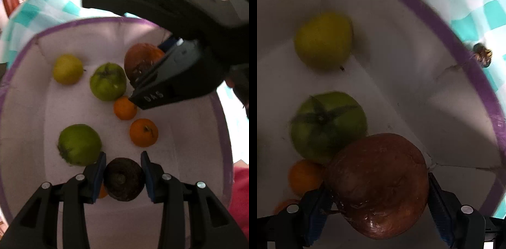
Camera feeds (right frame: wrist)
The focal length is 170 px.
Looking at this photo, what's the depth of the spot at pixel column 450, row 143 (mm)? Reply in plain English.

From the viewpoint of this photo, the spot at pixel column 450, row 143 is 150 mm away.

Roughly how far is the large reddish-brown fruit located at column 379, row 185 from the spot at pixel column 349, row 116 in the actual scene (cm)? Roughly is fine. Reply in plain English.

A straight line from the large reddish-brown fruit located at column 379, row 185 to the spot at pixel column 349, row 116 would be 6 cm long.

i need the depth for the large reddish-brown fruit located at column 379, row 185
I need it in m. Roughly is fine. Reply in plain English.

In camera coordinates, the large reddish-brown fruit located at column 379, row 185 has a depth of 0.08 m.

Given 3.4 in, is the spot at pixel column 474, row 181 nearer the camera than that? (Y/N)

N.

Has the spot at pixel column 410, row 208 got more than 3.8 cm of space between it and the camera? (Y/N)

Y.

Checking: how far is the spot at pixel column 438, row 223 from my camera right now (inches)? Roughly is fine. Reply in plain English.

From the viewpoint of this photo, the spot at pixel column 438, row 223 is 3 in away.

